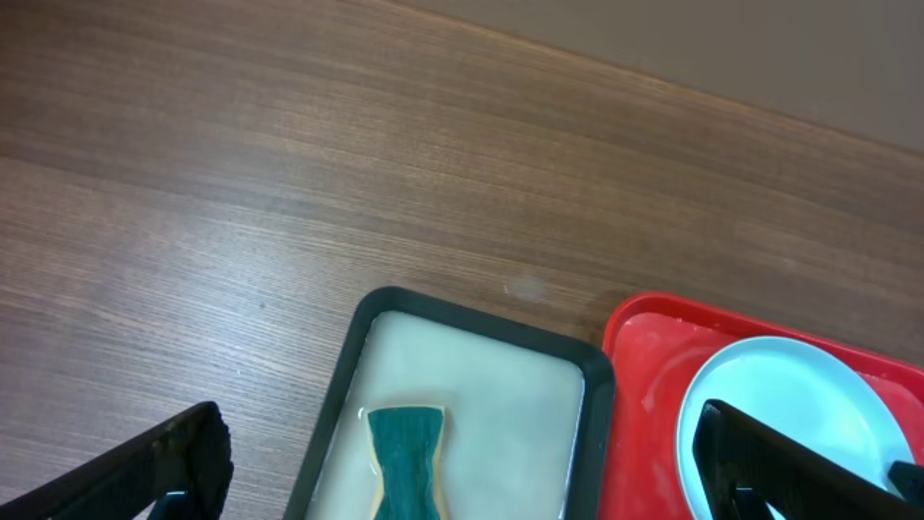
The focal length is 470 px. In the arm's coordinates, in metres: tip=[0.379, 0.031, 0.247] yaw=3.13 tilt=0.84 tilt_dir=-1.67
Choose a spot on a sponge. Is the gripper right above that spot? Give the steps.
Sponge: pixel (406, 426)
Going straight down, the gripper lands at: (425, 439)
Gap right in the image ≈ -0.013 m
Gap up in the image ≈ 0.008 m
Image right, in the arm's axes = (cos(yaw), sin(yaw)) = (cos(3.13), sin(3.13)) = (-1.000, 0.012)
Image up, in the arm's axes = (-sin(yaw), cos(yaw)) = (-0.012, -1.000)
Move = gap right × image right + gap up × image up = -0.013 × (-1.000, 0.012) + 0.008 × (-0.012, -1.000) = (0.013, -0.008) m
Target = tip + move = (0.379, 0.031) + (0.013, -0.008) = (0.392, 0.023) m
Length of the move = √(0.013² + (-0.008)²) = 0.015 m
Lined up (within 0.02 m)? 0.015 < 0.02, so yes
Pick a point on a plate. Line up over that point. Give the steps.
Plate: pixel (774, 376)
Going straight down, the gripper lands at: (425, 439)
Gap right in the image ≈ 0.275 m
Gap up in the image ≈ 0.050 m
Image right, in the arm's axes = (cos(yaw), sin(yaw)) = (cos(3.13), sin(3.13)) = (-1.000, 0.012)
Image up, in the arm's axes = (-sin(yaw), cos(yaw)) = (-0.012, -1.000)
Move = gap right × image right + gap up × image up = 0.275 × (-1.000, 0.012) + 0.050 × (-0.012, -1.000) = (-0.276, -0.047) m
Target = tip + move = (0.379, 0.031) + (-0.276, -0.047) = (0.103, -0.016) m
Length of the move = √((-0.276)² + (-0.047)²) = 0.280 m
Lined up to begin with (within 0.02 m)? 0.280 ≥ 0.02, so no
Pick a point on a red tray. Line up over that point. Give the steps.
Red tray: pixel (669, 331)
Going straight down, the gripper lands at: (425, 439)
Gap right in the image ≈ 0.196 m
Gap up in the image ≈ 0.085 m
Image right, in the arm's axes = (cos(yaw), sin(yaw)) = (cos(3.13), sin(3.13)) = (-1.000, 0.012)
Image up, in the arm's axes = (-sin(yaw), cos(yaw)) = (-0.012, -1.000)
Move = gap right × image right + gap up × image up = 0.196 × (-1.000, 0.012) + 0.085 × (-0.012, -1.000) = (-0.197, -0.083) m
Target = tip + move = (0.379, 0.031) + (-0.197, -0.083) = (0.182, -0.052) m
Length of the move = √((-0.197)² + (-0.083)²) = 0.214 m
Lined up to begin with (within 0.02 m)? 0.214 ≥ 0.02, so no
